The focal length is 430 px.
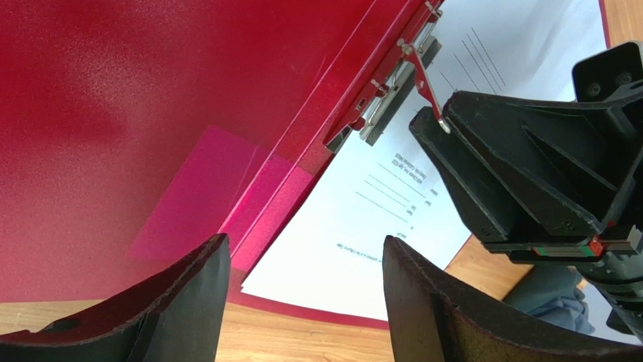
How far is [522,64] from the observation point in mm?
309

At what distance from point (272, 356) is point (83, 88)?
9.34 inches

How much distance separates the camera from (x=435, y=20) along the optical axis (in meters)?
0.237

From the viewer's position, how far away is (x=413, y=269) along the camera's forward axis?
0.109 m

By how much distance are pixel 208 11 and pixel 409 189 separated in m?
0.188

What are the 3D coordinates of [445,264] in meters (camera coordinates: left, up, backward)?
(-0.116, -0.078, -0.398)

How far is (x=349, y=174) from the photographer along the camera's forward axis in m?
0.262

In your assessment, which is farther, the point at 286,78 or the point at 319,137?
the point at 319,137

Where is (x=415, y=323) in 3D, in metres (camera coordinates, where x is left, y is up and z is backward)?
(-0.023, -0.035, -0.104)

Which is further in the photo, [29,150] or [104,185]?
[104,185]

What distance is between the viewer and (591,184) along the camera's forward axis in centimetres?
18.8

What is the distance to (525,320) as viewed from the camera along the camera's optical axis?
80 millimetres

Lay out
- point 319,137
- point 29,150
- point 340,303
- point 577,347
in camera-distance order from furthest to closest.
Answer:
point 340,303 → point 319,137 → point 29,150 → point 577,347

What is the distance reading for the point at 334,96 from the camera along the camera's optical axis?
22.7 centimetres

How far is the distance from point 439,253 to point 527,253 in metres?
0.164

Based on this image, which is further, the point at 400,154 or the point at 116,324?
the point at 400,154

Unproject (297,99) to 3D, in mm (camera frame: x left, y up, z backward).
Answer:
(12, 41, -214)

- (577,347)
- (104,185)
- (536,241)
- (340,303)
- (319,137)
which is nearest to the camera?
(577,347)

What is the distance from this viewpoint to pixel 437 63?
0.847ft

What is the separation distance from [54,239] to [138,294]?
118 millimetres

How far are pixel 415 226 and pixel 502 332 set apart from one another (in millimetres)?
268

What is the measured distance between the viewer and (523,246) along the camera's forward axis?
0.211 meters

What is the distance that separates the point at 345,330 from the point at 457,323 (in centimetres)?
29.6
